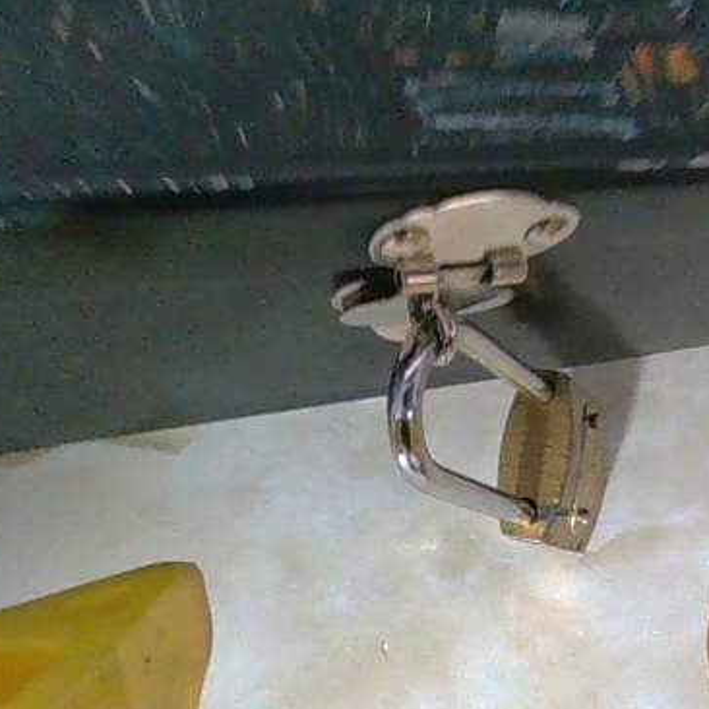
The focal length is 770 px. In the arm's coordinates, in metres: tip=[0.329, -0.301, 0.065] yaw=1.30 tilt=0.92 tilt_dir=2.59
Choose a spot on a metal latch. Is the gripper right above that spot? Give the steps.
Metal latch: at (458, 245)
Going straight down, the gripper lands at: (366, 622)
Gap right in the image ≈ -0.010 m, ignoring height (the point only appears right of the landing spot because of the viewpoint)
Gap up in the image ≈ 0.033 m
Image right, in the arm's axes = (cos(yaw), sin(yaw)) = (cos(1.30), sin(1.30)) = (0.267, 0.964)
Image up, in the arm's axes = (-sin(yaw), cos(yaw)) = (-0.964, 0.267)
Move = gap right · image right + gap up · image up = -0.010 · (0.267, 0.964) + 0.033 · (-0.964, 0.267) = (-0.034, -0.001) m
Target = tip + move = (0.329, -0.301) + (-0.034, -0.001) = (0.295, -0.302) m
Distance to move = √((-0.034)² + (-0.001)²) = 0.034 m
Lined up (within 0.02 m)? 0.034 ≥ 0.02, so no
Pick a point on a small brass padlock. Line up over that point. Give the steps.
Small brass padlock: at (554, 458)
Going straight down, the gripper lands at: (366, 622)
Gap right in the image ≈ 0.027 m
Gap up in the image ≈ 0.027 m
Image right, in the arm's axes = (cos(yaw), sin(yaw)) = (cos(1.30), sin(1.30)) = (0.267, 0.964)
Image up, in the arm's axes = (-sin(yaw), cos(yaw)) = (-0.964, 0.267)
Move = gap right · image right + gap up · image up = 0.027 · (0.267, 0.964) + 0.027 · (-0.964, 0.267) = (-0.019, 0.033) m
Target = tip + move = (0.329, -0.301) + (-0.019, 0.033) = (0.310, -0.268) m
Distance to move = √((-0.019)² + 0.033²) = 0.038 m
Lined up before moving (within 0.02 m)? 0.038 ≥ 0.02, so no
